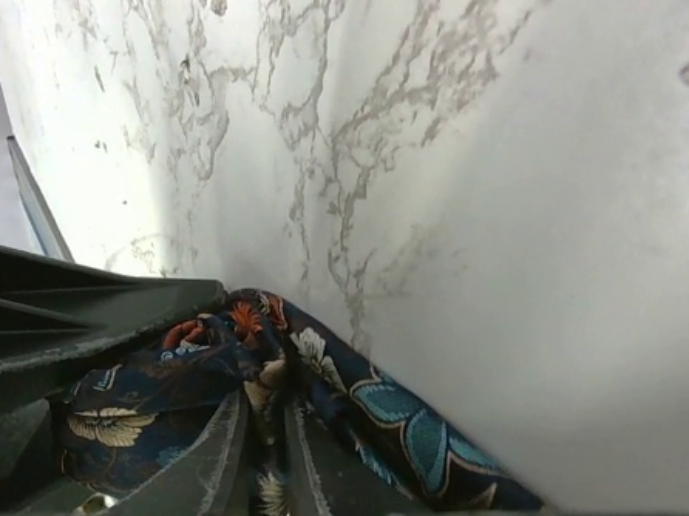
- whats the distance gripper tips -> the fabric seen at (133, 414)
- 3.2 cm.
